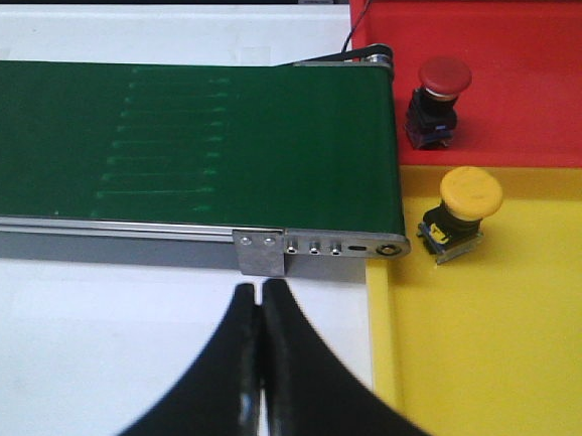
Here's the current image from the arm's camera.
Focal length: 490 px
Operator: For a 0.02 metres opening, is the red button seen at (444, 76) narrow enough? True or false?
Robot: False
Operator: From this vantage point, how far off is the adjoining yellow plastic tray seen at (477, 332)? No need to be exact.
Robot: Approximately 34 centimetres
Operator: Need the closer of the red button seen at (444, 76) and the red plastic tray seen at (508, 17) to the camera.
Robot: The red button
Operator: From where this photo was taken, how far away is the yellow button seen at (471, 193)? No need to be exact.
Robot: Approximately 32 centimetres
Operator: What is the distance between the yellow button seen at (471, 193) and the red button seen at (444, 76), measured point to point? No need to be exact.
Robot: Approximately 10 centimetres
